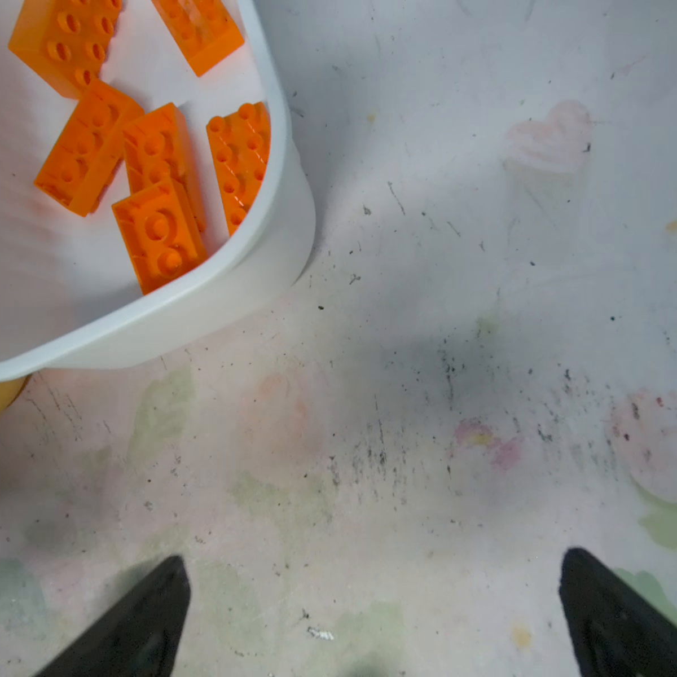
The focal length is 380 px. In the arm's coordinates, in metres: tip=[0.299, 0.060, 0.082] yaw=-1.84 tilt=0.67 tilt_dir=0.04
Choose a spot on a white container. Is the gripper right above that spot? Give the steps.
White container: pixel (21, 297)
Spot straight below the gripper: (405, 507)
Gap right in the picture ≈ -0.178 m
Gap up in the picture ≈ 0.088 m
Picture right, in the arm's axes = (cos(yaw), sin(yaw)) = (cos(-1.84), sin(-1.84)) = (-0.266, -0.964)
Picture up, in the arm's axes = (-sin(yaw), cos(yaw)) = (0.964, -0.266)
Move = gap right × picture right + gap up × picture up = -0.178 × (-0.266, -0.964) + 0.088 × (0.964, -0.266) = (0.132, 0.148) m
New position = tip + move = (0.299, 0.060) + (0.132, 0.148) = (0.431, 0.208) m
Length of the move = √(0.132² + 0.148²) = 0.198 m
Lined up (within 0.02 m)? 0.198 ≥ 0.02, so no
